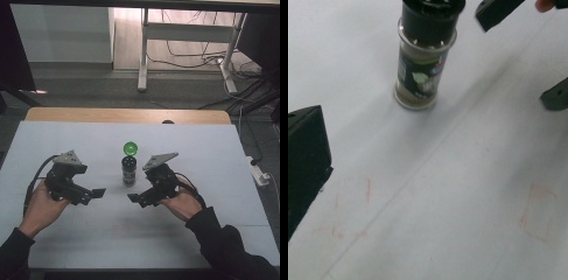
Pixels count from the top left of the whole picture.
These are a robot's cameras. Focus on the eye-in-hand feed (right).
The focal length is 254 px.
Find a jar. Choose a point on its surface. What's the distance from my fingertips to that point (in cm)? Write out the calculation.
Where the fingertips would meet: at (449, 129), depth ≈ 10.8 cm
Jar: at (421, 64), depth ≈ 18.4 cm
Forward = object depth - fingertip depth = 18.4 - 10.8 = 7.6 cm
Right of the fingertips ≈ -1.7 cm
Down from the fingertips ≈ -5.0 cm
Straight-line distance = sqrt(forward^2 + right^2 + down^2) = sqrt(7.6^2 + (-1.7)^2 + (-5.0)^2) = 9.3 cm
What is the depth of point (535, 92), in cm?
27.9
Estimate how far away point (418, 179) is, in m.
0.207
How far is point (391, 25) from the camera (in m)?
0.287
